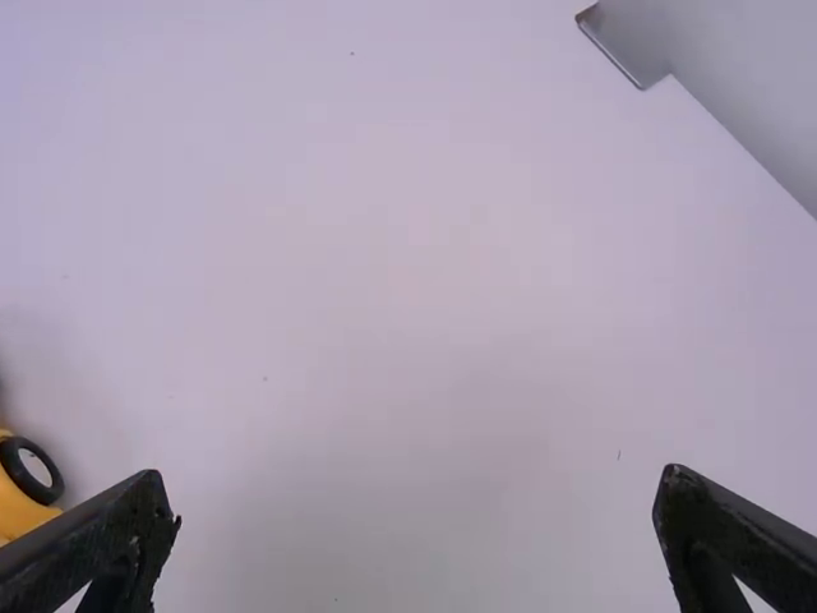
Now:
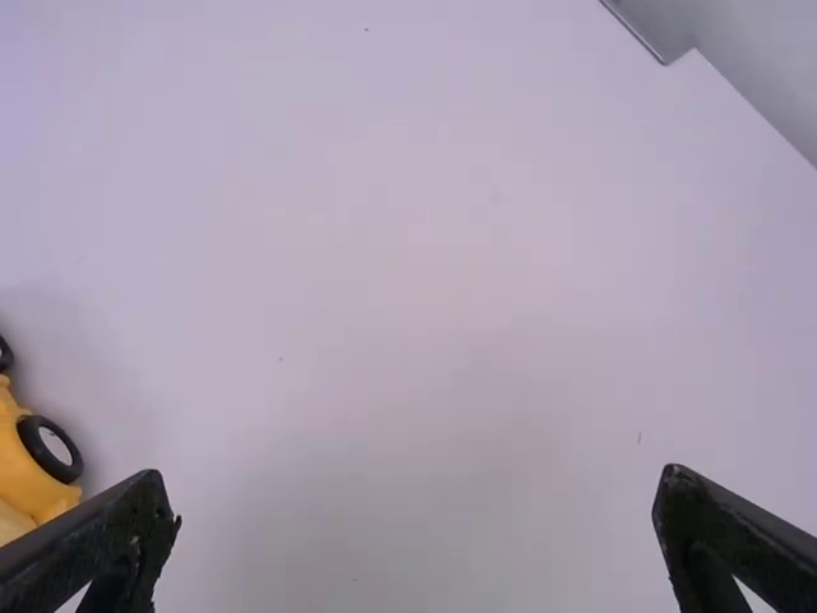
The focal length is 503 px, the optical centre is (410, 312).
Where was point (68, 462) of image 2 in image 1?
[48, 484]
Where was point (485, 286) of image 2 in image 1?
[468, 306]
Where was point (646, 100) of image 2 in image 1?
[625, 124]
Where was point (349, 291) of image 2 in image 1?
[333, 311]
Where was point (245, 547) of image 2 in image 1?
[227, 567]
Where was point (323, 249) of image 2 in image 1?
[308, 269]
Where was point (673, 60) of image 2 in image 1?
[650, 85]
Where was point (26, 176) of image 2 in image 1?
[10, 195]
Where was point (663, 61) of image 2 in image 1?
[640, 87]
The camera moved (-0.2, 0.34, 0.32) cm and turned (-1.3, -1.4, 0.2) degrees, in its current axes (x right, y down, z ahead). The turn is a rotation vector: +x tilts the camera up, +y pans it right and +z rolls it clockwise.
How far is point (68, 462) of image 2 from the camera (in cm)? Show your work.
Match in image 1: (48, 484)
Lens distortion: small
Without the rotation = (48, 484) rotated by (1.3, 1.4, -0.2) degrees = (69, 470)
Shift in y = 470 - 462 = 8 px, too small to triangulate
Estimated depth ≈ 17.1 cm
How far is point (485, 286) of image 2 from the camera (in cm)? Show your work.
Match in image 1: (468, 306)
Lens distortion: small
Without the rotation = (468, 306) rotated by (1.3, 1.4, -0.2) degrees = (480, 294)
Shift in y = 294 - 286 = 8 px, too small to triangulate
Estimated depth ≈ 23.1 cm
